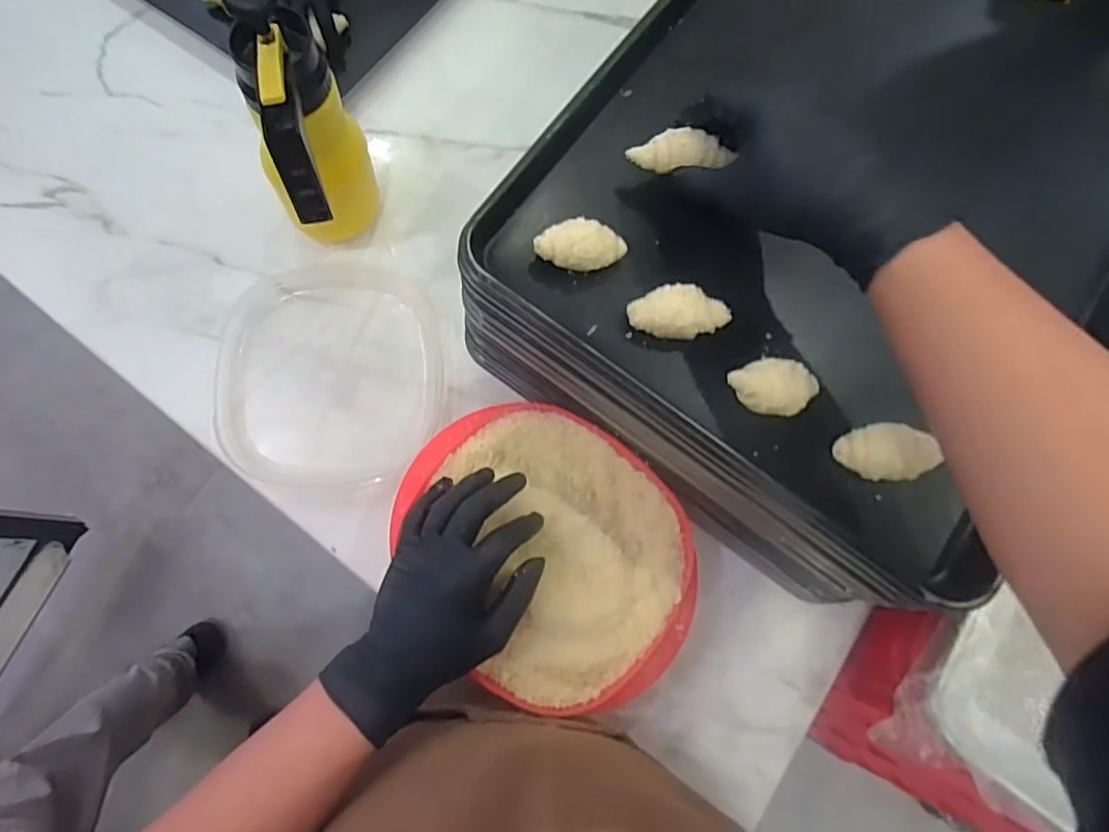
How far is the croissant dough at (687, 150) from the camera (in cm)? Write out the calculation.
Endpoints: (627, 158), (728, 148)
Physical size ≈ 7.2 cm
Apparent size = √((728 - 627)² + (158 - 148)²) = 101 px
Focal length ≈ 620 px
Depth = focal length · physical size / apparent size = 620 · 7.2 / 101 = 44.2 cm
